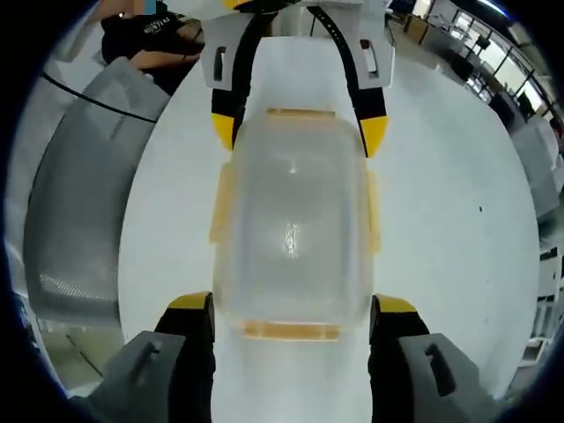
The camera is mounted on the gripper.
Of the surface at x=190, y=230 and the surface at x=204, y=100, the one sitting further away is the surface at x=204, y=100.
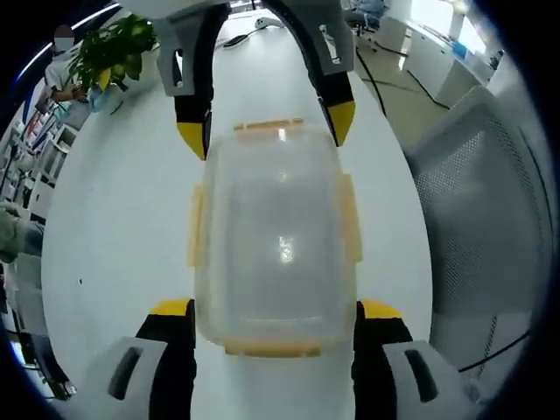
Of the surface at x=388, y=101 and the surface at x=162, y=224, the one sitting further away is the surface at x=388, y=101.
